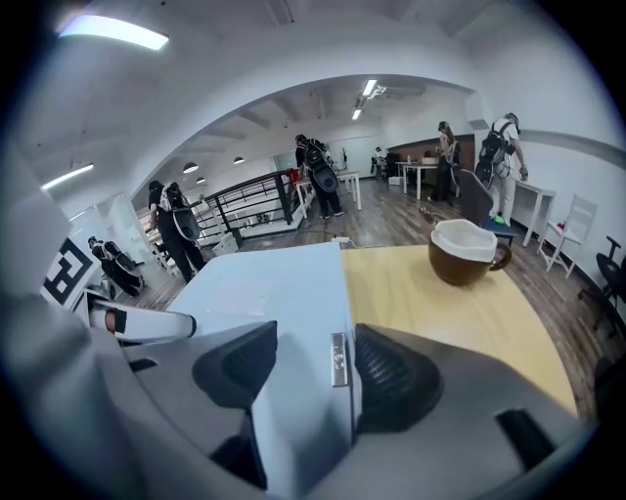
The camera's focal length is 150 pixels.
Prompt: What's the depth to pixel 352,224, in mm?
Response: 2356 millimeters

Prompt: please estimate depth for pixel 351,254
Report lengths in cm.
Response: 30.3 centimeters

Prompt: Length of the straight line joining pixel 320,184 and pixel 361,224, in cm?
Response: 92.1 centimeters

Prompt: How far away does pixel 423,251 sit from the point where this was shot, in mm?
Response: 256 millimeters

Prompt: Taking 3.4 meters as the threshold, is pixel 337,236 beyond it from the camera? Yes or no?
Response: no

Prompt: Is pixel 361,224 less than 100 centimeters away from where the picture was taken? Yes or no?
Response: no

